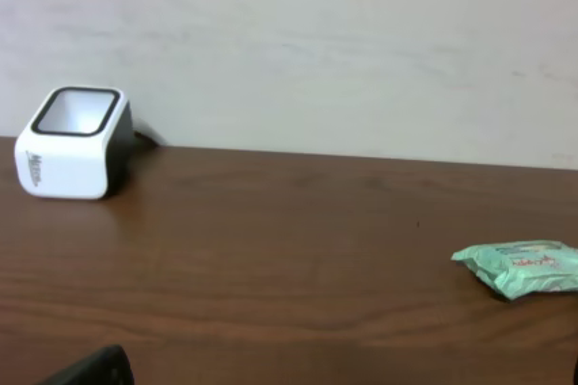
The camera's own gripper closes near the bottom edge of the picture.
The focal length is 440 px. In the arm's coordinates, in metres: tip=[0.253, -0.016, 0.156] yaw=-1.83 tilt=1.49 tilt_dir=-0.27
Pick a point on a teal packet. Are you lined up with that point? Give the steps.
Teal packet: at (524, 267)
Spot straight below the gripper: below the picture
Error right in the picture ≈ 0.158 m
Error up in the picture ≈ 0.233 m
Picture right, in the arm's axes = (cos(yaw), sin(yaw)) = (cos(-1.83), sin(-1.83)) = (-0.256, -0.967)
Picture up, in the arm's axes = (-sin(yaw), cos(yaw)) = (0.967, -0.256)
Move = error right · picture right + error up · picture up = 0.158 · (-0.256, -0.967) + 0.233 · (0.967, -0.256) = (0.185, -0.212) m
Target = tip + move = (0.253, -0.016) + (0.185, -0.212) = (0.438, -0.228) m
Distance to move = √(0.185² + (-0.212)²) = 0.281 m
Lined up (within 0.02 m)? 0.281 ≥ 0.02, so no
